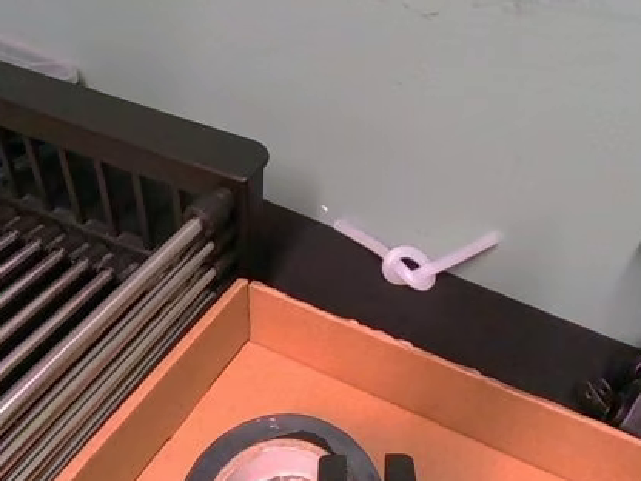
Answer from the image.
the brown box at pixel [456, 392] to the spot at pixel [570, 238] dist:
4.0 in
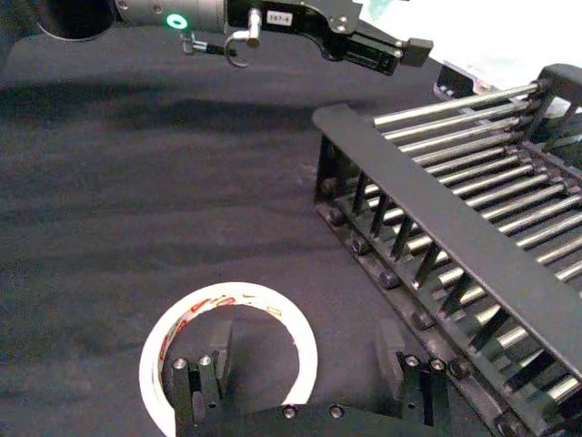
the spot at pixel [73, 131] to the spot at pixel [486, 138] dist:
16.1 in
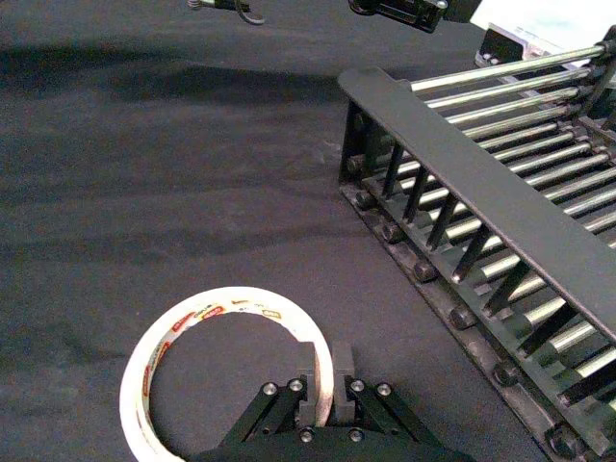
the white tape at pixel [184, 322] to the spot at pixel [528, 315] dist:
6.8 in
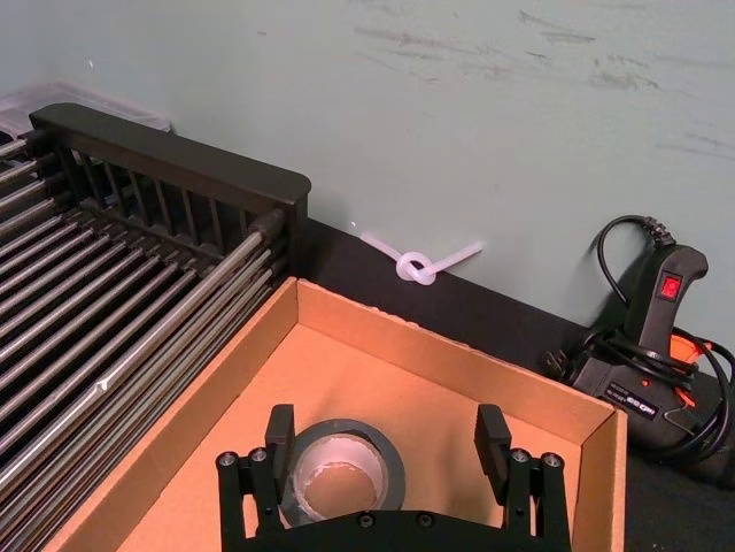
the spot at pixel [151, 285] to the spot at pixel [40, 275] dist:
3.2 in
